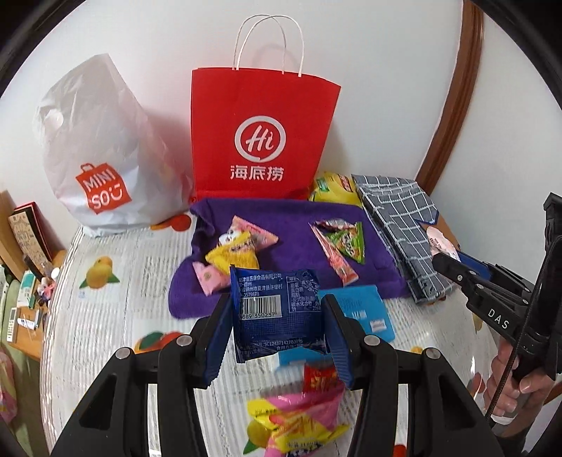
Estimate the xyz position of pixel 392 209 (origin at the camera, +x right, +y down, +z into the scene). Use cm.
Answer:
(28.0, -8.4, 47.1)

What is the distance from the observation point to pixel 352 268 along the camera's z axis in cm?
34.9

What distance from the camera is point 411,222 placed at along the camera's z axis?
0.459 metres

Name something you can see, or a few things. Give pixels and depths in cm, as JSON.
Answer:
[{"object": "dark blue packet", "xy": [277, 309], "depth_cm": 10.6}, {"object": "purple towel", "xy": [281, 217], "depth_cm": 41.7}, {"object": "red paper bag", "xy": [260, 141], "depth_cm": 32.2}, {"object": "light blue packet", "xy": [365, 309], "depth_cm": 24.5}]

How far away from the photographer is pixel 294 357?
0.654 feet

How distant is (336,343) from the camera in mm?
82

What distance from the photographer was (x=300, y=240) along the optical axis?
387 millimetres

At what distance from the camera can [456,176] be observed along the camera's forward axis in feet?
1.582

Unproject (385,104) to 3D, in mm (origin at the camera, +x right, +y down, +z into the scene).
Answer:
(276, -355, 414)

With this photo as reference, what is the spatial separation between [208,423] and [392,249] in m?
0.422

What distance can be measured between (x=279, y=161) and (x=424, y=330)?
395mm

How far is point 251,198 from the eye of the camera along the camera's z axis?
402 mm

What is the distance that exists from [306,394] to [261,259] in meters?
0.216

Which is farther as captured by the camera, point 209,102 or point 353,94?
point 353,94

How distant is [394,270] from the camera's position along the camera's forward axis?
33.2 cm

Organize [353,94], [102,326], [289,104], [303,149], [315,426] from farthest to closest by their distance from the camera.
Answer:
[353,94]
[303,149]
[289,104]
[102,326]
[315,426]

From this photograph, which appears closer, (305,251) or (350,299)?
(350,299)

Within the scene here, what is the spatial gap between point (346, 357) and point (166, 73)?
1.579 feet
